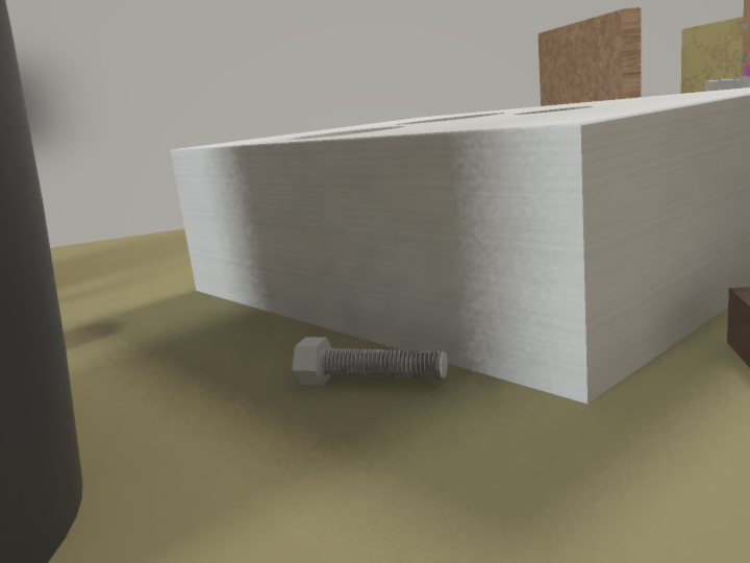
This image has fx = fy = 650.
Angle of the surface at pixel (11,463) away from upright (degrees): 6 deg
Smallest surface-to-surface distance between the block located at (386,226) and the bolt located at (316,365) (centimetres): 0.9 centimeters
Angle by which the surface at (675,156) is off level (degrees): 90 deg
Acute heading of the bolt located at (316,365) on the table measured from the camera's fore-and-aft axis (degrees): 70 deg
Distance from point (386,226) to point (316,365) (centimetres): 4.9 centimeters
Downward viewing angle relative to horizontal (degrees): 15 deg
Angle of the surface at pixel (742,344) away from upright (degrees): 0 deg
